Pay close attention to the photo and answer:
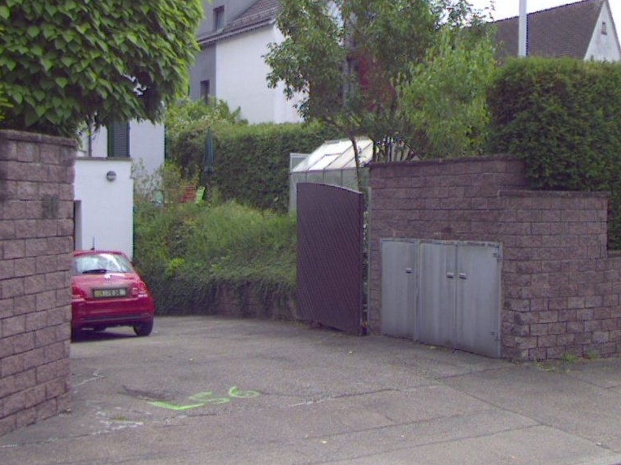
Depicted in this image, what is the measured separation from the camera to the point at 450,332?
30.4 ft

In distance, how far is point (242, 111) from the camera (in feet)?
87.2

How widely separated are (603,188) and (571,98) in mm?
1172

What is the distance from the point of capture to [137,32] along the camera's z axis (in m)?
7.38

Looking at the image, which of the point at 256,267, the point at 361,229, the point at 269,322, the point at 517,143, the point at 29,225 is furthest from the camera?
the point at 256,267

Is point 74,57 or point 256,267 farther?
point 256,267

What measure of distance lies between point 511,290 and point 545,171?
1.44 m

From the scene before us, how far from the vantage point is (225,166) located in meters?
25.2

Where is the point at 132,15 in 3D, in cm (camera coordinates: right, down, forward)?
(-166, -194, 735)

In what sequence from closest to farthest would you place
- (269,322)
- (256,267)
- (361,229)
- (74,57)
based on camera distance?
1. (74,57)
2. (269,322)
3. (361,229)
4. (256,267)

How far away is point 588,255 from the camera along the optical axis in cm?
892

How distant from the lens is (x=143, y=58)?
25.8 ft

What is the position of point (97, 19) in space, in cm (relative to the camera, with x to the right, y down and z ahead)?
(-190, -183, 705)

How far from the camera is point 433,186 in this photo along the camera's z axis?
949cm

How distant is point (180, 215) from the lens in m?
18.5

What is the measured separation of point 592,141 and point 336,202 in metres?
3.52

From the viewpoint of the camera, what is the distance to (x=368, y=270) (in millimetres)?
10589

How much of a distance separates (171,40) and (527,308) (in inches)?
181

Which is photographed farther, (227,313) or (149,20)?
(227,313)

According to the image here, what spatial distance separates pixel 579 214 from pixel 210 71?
26309mm

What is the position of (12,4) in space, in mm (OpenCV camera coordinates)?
(-2498, -1839, 6566)

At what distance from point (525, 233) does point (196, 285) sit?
977cm

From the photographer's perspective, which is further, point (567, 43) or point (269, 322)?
point (269, 322)
